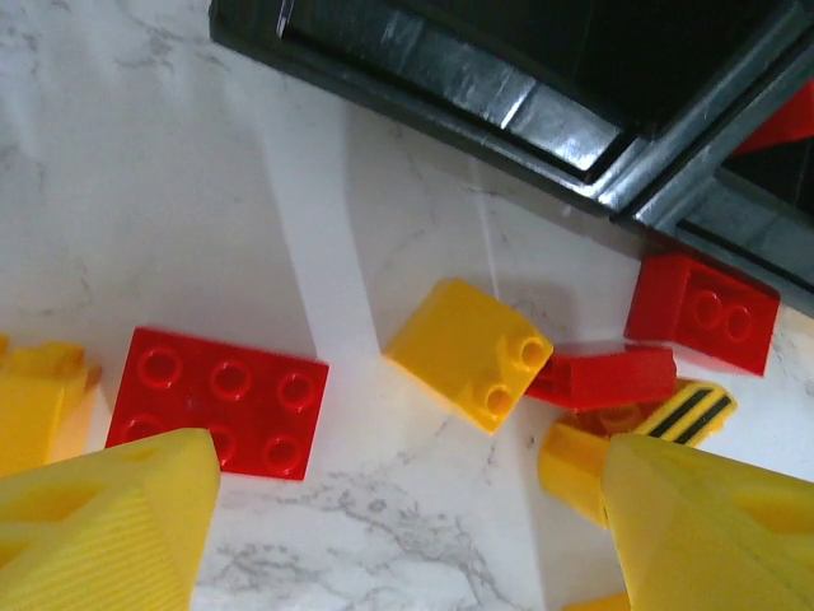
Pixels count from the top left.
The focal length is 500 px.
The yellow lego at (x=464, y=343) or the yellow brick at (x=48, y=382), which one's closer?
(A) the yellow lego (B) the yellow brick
(B) the yellow brick
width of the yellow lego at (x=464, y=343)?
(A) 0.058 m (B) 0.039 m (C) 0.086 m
(B) 0.039 m
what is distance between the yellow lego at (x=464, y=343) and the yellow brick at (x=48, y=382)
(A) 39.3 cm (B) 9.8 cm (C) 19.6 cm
(B) 9.8 cm
